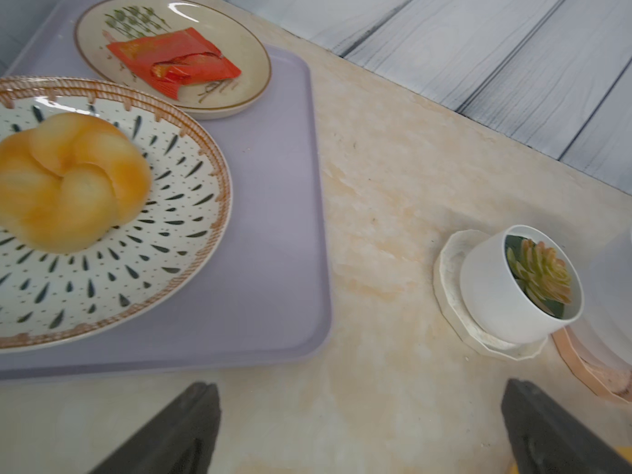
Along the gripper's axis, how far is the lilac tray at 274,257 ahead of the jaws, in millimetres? Approximately 159 mm.
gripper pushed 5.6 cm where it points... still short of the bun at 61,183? yes
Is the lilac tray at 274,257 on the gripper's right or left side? Should be left.
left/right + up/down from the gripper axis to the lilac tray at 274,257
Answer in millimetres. In gripper coordinates, pointing the fingers straight at the lilac tray at 274,257 calls for a shift of 67 mm to the left and 61 mm down.
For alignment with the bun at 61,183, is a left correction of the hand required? yes
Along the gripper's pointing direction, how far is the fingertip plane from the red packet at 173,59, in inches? Roughly 11.7 in ahead of the tips.
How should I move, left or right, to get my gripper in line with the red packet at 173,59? Easy: left.
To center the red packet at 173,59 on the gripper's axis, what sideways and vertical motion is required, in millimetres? It's 188 mm to the left and 82 mm up in the gripper's frame.
